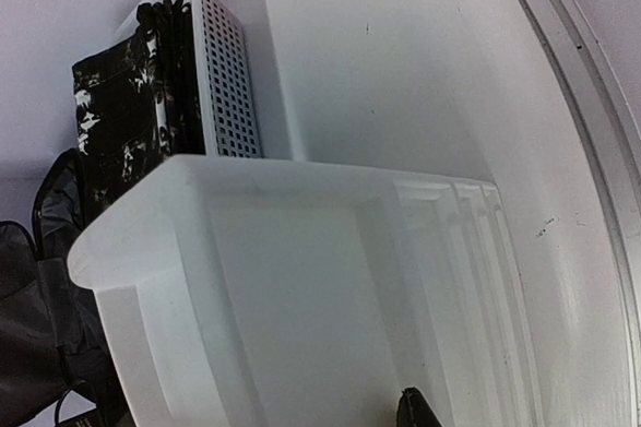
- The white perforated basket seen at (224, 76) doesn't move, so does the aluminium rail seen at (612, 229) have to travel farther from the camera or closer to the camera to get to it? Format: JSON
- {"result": "farther"}
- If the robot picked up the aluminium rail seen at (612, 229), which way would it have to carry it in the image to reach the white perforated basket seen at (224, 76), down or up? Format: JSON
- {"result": "up"}
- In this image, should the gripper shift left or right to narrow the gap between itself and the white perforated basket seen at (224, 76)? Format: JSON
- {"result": "left"}
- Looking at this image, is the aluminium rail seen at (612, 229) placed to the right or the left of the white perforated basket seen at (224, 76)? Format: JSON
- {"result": "right"}
